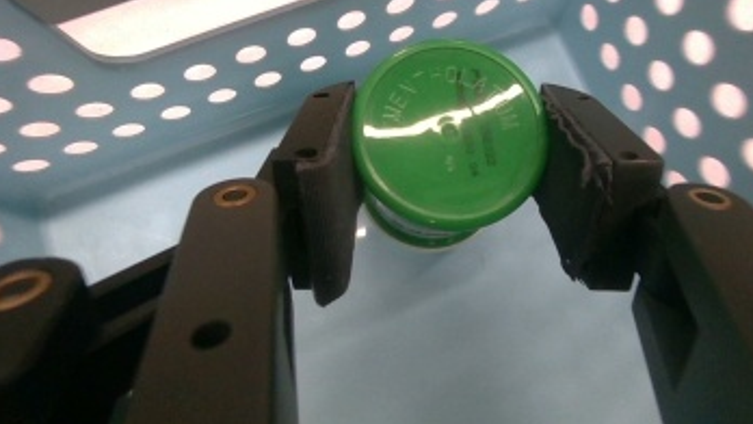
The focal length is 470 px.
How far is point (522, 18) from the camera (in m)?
0.166
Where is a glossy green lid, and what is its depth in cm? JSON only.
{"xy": [448, 143], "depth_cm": 9.0}
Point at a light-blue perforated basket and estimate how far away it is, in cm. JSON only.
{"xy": [661, 37], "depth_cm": 12.6}
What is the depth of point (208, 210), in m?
0.072
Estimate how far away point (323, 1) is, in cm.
12.3
